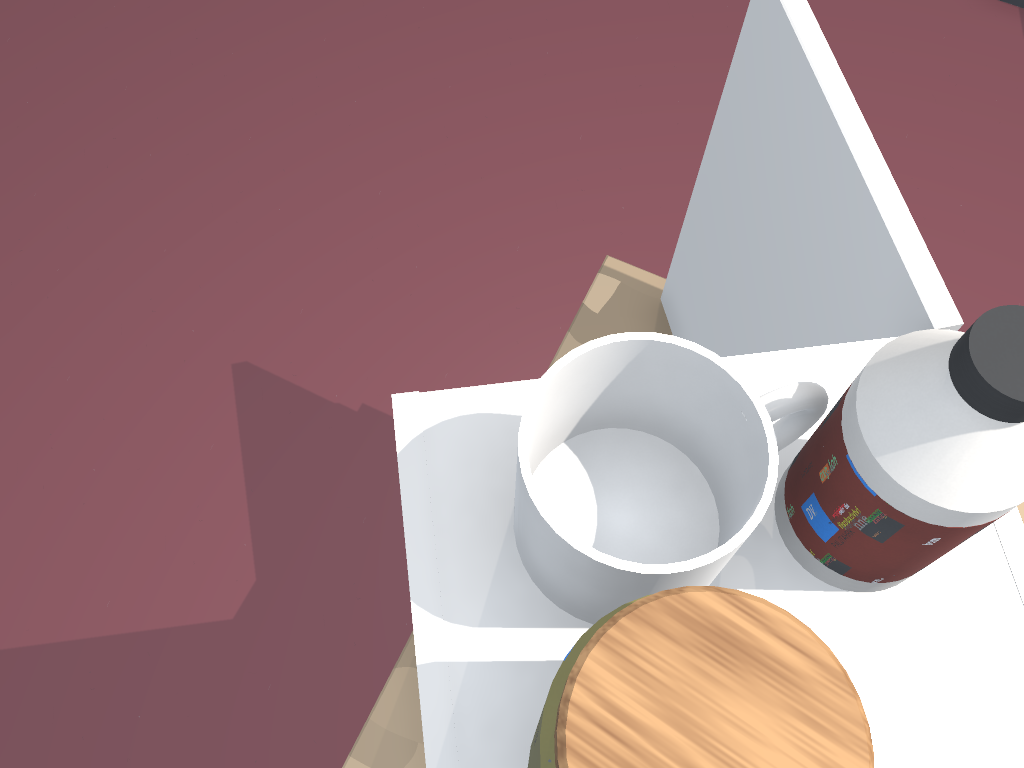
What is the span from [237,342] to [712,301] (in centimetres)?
105.5

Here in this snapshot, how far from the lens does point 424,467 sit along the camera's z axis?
395mm

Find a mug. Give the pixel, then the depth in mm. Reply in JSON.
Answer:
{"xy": [645, 468], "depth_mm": 393}

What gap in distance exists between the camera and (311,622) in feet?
4.566

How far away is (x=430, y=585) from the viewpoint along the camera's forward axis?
0.375 m

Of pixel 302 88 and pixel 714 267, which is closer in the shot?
pixel 714 267

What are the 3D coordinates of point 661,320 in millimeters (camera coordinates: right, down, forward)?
(129, -55, 840)

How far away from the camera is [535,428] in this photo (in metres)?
0.344

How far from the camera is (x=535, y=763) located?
278 millimetres

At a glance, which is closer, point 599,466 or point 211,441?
point 599,466

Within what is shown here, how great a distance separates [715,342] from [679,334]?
8.8 centimetres

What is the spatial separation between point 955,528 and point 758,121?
1.096 ft

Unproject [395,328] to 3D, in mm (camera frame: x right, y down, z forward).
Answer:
(-191, -91, 1601)

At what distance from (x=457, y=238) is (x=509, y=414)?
1303 millimetres

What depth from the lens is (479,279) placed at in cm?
164.5

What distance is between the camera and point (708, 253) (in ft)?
2.300

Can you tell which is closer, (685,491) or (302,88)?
(685,491)

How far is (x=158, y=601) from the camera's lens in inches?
55.16
